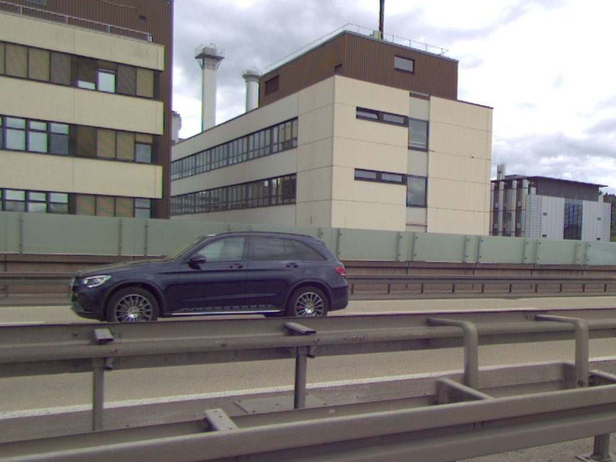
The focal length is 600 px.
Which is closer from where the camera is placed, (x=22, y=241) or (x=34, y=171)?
(x=22, y=241)

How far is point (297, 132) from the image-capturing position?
45.5 m

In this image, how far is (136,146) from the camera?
46.7 meters

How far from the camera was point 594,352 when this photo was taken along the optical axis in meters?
7.30

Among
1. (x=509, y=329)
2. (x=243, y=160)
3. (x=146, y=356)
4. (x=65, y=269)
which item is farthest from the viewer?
(x=243, y=160)

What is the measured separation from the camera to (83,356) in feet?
13.8

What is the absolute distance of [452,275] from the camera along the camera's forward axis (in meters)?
20.4

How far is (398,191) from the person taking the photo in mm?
43602

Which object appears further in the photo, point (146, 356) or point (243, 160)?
point (243, 160)

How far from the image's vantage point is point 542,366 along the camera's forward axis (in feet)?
19.8

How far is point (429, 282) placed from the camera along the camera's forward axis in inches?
852

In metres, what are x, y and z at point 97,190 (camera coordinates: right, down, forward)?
(-13.48, -2.51, 42.20)

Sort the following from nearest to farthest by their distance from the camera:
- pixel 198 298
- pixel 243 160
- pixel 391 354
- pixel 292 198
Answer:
1. pixel 391 354
2. pixel 198 298
3. pixel 292 198
4. pixel 243 160

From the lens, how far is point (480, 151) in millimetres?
47276

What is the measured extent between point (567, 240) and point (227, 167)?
39.2m

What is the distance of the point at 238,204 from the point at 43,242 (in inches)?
1524

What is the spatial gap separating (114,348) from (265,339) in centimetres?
93

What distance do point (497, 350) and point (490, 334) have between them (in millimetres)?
2138

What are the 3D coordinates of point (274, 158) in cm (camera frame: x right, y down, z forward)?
(-246, -549, 4909)

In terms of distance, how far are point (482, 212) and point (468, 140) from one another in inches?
223

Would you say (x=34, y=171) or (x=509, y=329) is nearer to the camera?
(x=509, y=329)

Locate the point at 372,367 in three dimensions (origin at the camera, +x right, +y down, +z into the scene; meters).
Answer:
(0.69, 1.41, 6.36)

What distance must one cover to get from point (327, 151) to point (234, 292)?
31.8 metres
